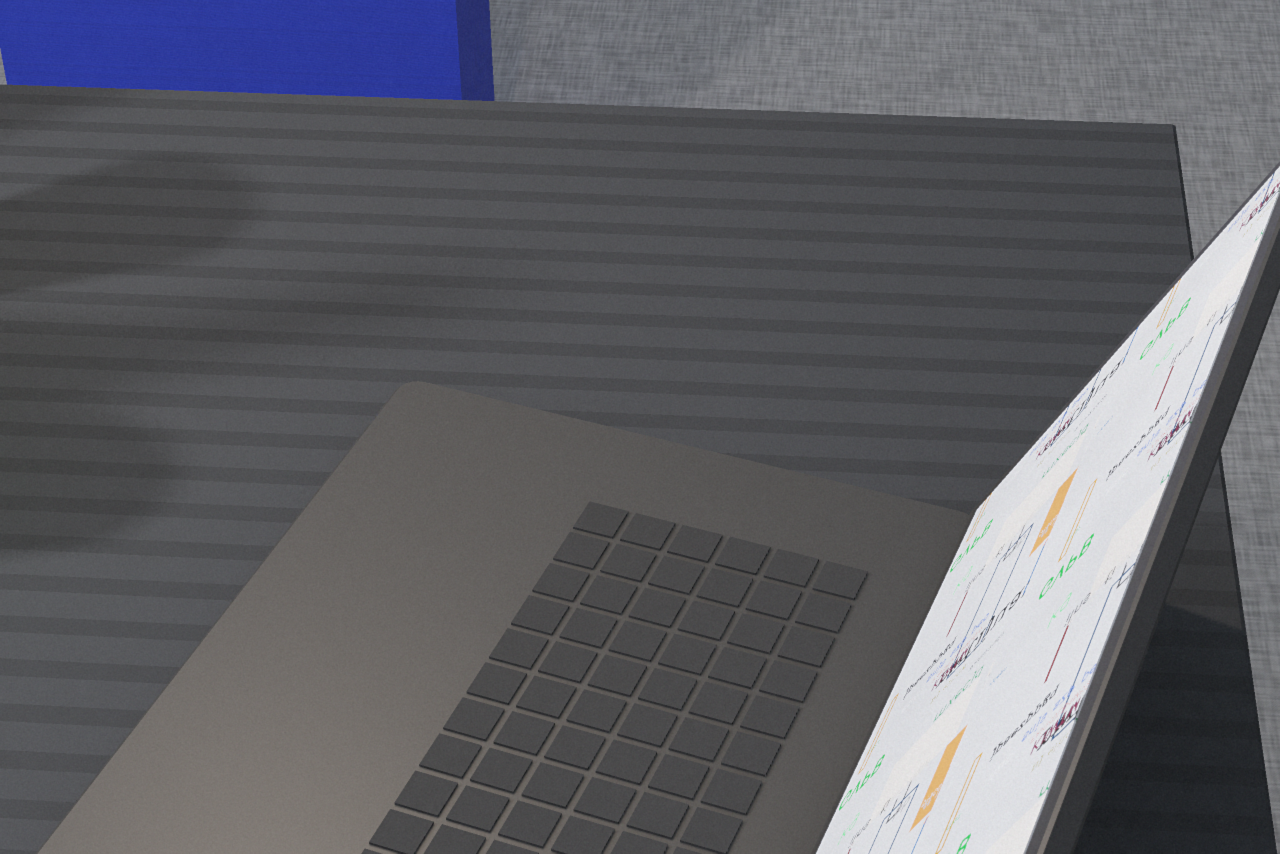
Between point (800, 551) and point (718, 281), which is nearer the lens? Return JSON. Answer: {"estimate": "point (800, 551)"}
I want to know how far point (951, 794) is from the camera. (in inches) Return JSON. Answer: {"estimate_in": 28.3}
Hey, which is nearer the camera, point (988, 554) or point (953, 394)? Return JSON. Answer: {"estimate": "point (988, 554)"}
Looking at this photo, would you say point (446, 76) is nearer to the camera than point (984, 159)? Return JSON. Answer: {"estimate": false}
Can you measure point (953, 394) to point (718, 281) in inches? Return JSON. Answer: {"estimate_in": 4.9}
